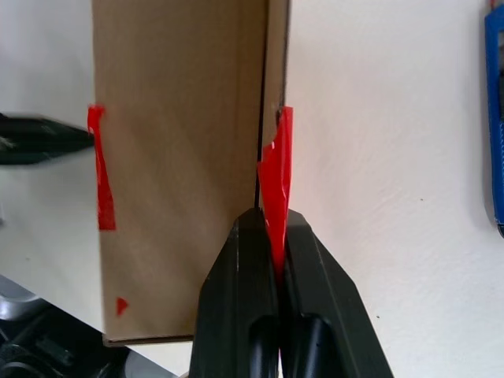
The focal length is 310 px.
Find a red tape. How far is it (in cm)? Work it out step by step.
Position in the image: (95, 110)
Endpoints: (94, 105), (107, 230)
Apparent size = sqrt((107 - 94)**2 + (230 - 105)**2) = 126 px
Real size ~ 4.5 cm
Distance from the camera = focal length * real size / apparent size = 310 * 4.5 / 126 = 11.1 cm
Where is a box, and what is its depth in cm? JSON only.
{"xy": [190, 71], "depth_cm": 10.8}
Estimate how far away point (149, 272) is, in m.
0.108
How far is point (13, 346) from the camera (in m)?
0.359
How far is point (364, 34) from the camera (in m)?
0.185
